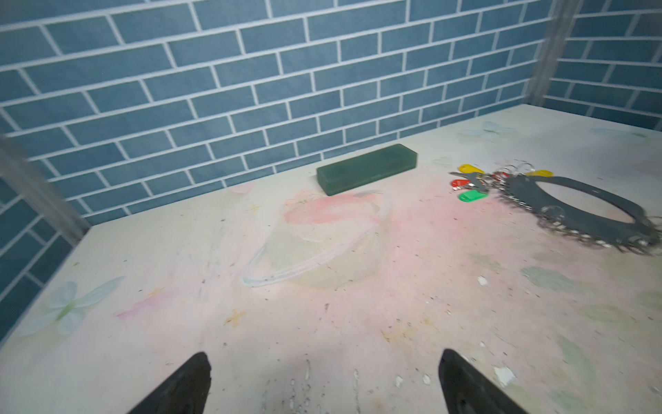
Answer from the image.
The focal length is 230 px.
Depth-wise, of point <238, 321> and point <463, 175>, the nearer is point <238, 321>.
Point <238, 321> lies at a distance from point <338, 239> of about 0.16 m.
Of point <511, 155> and point <97, 371>, the more remote from the camera is point <511, 155>.
Of point <338, 239> and point <497, 303>, the camera is closer to point <497, 303>.
